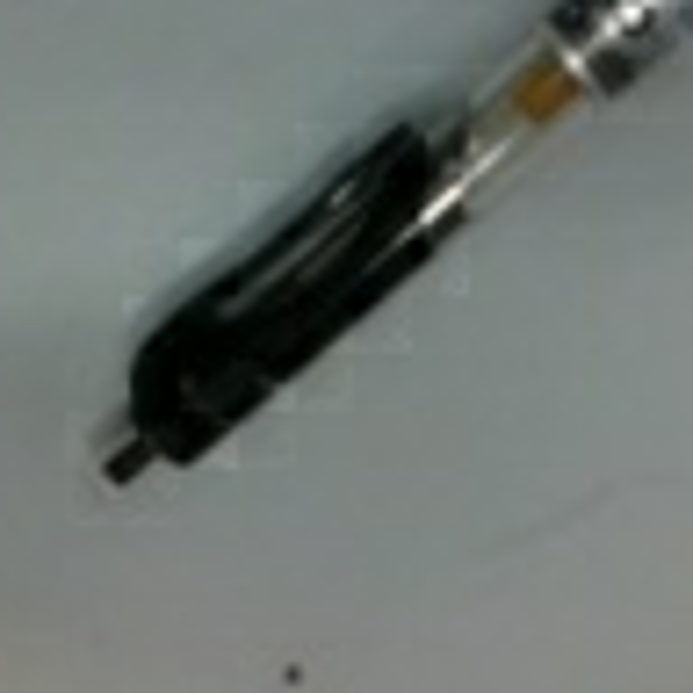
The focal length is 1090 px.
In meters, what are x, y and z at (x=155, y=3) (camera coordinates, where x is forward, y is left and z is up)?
(0.131, 0.022, 0.039)

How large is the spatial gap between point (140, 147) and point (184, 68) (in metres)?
0.01

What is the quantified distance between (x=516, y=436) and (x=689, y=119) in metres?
0.05

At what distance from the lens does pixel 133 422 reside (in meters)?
0.14

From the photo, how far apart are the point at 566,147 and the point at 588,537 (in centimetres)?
5.5

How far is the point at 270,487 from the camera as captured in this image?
0.500 feet

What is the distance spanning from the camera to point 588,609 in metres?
0.16

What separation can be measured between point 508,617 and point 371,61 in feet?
0.27

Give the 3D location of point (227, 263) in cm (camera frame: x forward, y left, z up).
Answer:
(14.0, 1.5, 1.0)

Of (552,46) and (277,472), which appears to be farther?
(277,472)

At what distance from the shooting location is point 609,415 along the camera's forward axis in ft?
0.48

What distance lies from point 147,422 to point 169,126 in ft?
0.12

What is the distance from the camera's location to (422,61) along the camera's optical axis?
0.13 meters

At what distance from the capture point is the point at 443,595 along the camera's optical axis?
0.16 metres

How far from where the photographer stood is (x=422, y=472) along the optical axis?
151mm

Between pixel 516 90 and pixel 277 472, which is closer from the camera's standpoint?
pixel 516 90

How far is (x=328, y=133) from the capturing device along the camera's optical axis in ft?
0.44

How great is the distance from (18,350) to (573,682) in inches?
3.73

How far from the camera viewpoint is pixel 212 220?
0.14 meters

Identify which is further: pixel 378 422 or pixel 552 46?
pixel 378 422

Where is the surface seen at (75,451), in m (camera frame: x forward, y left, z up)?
(0.151, 0.037, -0.015)
